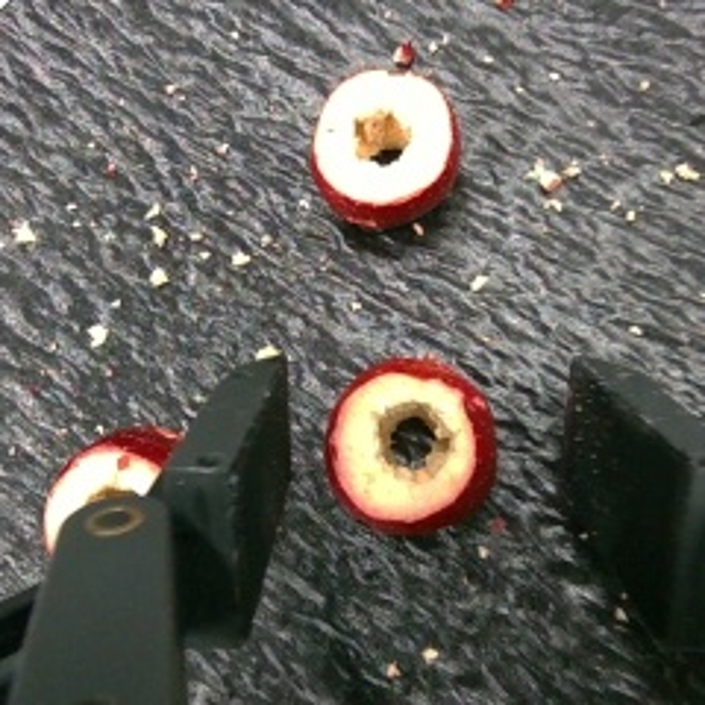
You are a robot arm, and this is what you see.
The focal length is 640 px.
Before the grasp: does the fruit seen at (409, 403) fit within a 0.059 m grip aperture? yes
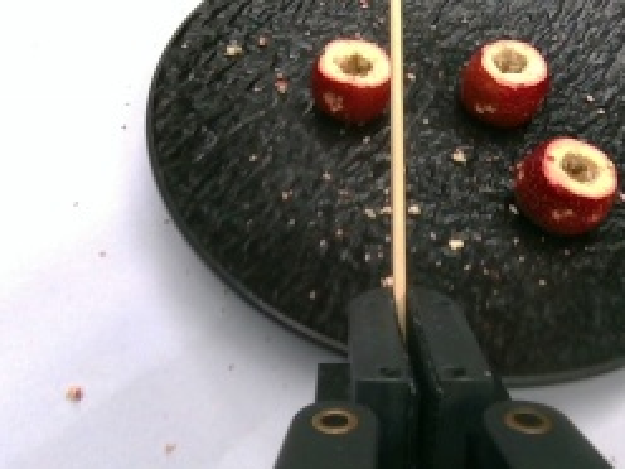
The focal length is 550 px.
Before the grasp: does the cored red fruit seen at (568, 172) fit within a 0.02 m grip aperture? no
